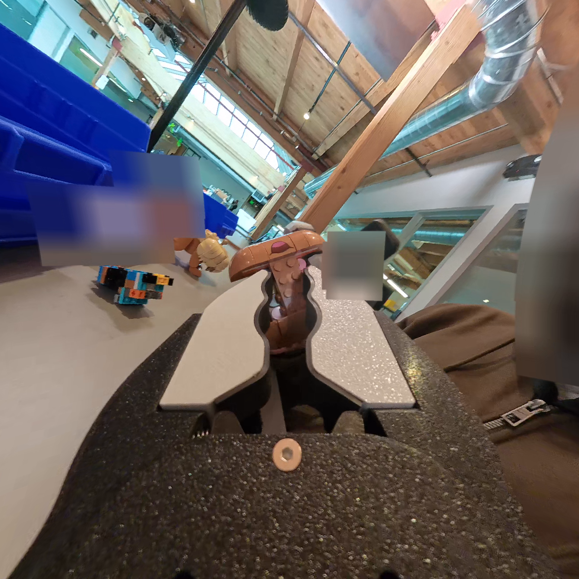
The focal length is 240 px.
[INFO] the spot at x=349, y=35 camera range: 5.4 feet
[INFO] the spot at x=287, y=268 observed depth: 0.4 feet
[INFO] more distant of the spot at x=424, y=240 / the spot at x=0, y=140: the spot at x=424, y=240
